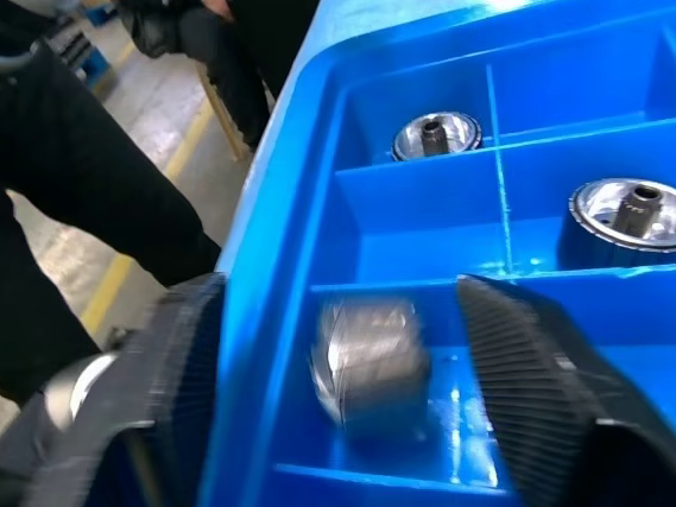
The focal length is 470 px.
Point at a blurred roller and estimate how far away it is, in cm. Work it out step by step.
Pixel: (373, 366)
Edges: (365, 296), (375, 435)
Span in the image = sqrt((375 - 365)^2 + (435 - 296)^2) = 139 px
Real span: about 3.4 cm
Depth = focal length * real span / span in the image = 470 * 3.4 / 139 = 11.5 cm
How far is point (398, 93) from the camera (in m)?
0.185
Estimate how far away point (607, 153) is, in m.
0.136
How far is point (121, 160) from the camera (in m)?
0.645
